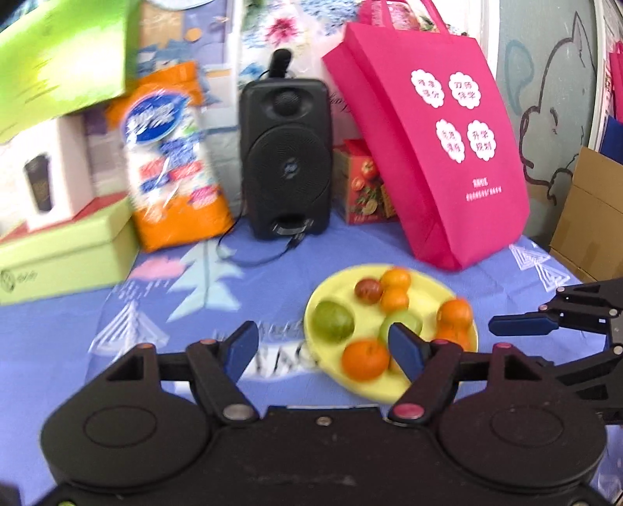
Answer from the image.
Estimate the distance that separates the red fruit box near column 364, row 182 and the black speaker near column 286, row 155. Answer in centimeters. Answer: ~13.3 centimeters
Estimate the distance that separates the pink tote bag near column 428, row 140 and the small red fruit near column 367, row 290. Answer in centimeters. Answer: ~22.6 centimeters
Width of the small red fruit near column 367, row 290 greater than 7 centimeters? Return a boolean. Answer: false
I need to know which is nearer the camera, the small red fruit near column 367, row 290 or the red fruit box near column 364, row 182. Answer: the small red fruit
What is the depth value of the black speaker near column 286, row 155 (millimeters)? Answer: ~363 millimeters
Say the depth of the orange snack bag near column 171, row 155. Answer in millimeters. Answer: ~349 millimeters
